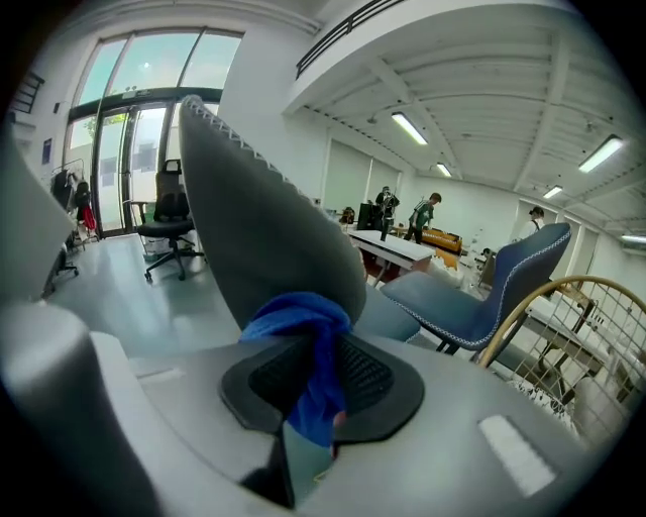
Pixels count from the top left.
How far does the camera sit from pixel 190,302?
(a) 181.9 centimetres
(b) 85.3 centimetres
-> b
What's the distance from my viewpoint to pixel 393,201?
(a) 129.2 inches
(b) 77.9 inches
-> a
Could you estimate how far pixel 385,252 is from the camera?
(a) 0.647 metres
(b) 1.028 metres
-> b
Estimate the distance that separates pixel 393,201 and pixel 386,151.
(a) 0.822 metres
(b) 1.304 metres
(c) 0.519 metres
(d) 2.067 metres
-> d
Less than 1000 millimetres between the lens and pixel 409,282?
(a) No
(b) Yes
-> b
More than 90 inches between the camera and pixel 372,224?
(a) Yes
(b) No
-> a
